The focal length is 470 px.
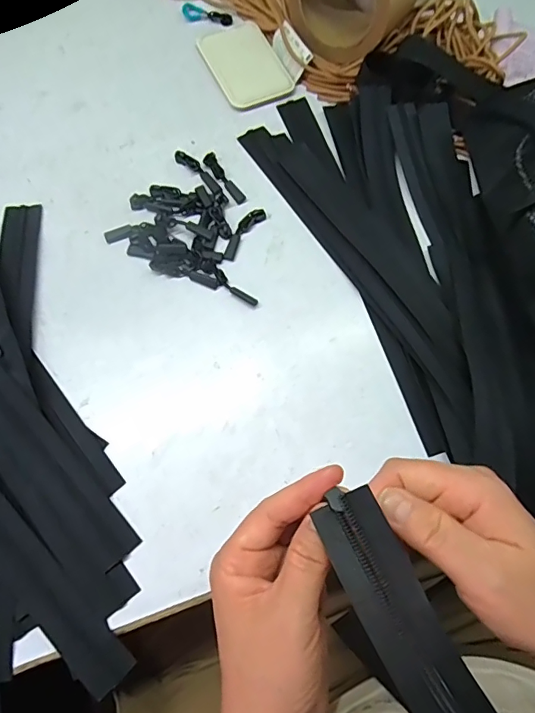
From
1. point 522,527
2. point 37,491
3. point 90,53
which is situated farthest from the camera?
point 90,53

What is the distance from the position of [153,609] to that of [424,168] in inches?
16.58

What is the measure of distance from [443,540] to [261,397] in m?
0.178

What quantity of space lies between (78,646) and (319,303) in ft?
0.970

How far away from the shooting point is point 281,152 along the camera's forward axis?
1.418 ft

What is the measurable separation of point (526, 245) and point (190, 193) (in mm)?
282

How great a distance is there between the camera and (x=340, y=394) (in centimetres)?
36.8

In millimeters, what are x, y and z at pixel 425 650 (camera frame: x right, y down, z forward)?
(69, 128, 207)

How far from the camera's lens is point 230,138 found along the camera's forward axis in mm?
444

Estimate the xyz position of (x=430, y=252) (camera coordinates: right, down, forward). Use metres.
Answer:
(0.141, -0.090, 0.409)

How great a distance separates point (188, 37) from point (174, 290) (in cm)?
29.0

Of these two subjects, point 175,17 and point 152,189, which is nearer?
point 152,189

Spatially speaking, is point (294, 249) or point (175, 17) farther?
point (175, 17)

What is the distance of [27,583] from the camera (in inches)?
12.05

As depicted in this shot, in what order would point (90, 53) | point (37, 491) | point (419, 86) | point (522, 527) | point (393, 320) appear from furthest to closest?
1. point (90, 53)
2. point (419, 86)
3. point (393, 320)
4. point (37, 491)
5. point (522, 527)

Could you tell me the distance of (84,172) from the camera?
42.6cm

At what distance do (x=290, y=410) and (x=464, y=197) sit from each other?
0.842ft

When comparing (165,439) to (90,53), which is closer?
(165,439)

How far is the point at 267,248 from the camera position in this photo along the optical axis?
0.407 metres

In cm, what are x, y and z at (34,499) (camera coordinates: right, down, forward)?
(-15.8, 9.7, 32.1)

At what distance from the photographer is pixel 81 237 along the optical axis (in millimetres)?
402

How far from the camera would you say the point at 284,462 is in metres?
0.349

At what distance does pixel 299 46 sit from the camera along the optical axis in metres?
0.454
